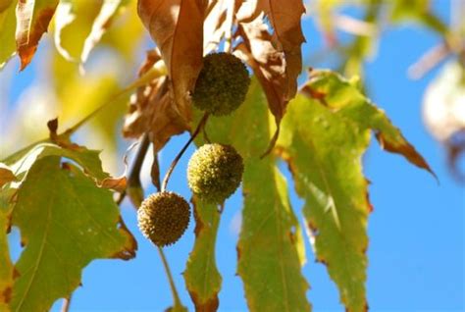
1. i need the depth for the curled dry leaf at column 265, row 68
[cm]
66.8 centimeters
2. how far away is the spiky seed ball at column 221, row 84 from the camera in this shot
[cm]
64.5 centimeters
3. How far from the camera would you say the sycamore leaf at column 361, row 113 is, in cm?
76.0 centimeters
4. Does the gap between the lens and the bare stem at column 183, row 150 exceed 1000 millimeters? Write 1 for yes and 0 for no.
0
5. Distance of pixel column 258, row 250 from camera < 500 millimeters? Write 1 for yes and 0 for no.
0
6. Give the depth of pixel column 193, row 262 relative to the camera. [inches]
27.2 inches
